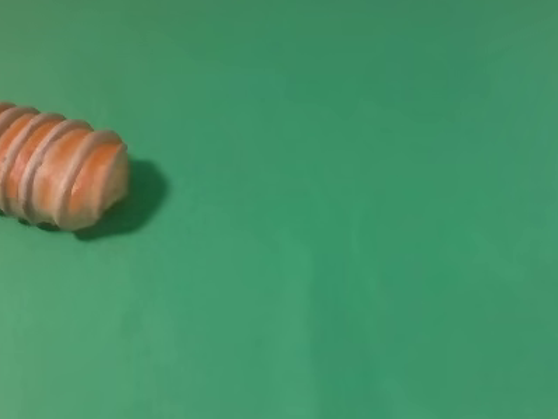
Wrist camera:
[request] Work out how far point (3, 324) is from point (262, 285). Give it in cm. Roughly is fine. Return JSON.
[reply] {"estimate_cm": 13}
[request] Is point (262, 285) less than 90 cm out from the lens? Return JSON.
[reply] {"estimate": true}
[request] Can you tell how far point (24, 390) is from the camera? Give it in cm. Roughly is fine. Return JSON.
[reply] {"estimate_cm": 40}
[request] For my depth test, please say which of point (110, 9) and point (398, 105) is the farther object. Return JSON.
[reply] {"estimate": "point (110, 9)"}
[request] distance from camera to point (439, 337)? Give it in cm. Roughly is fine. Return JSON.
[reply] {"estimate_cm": 39}
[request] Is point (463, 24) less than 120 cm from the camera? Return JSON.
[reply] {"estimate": true}
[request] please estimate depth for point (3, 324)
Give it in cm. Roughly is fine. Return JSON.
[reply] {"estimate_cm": 43}
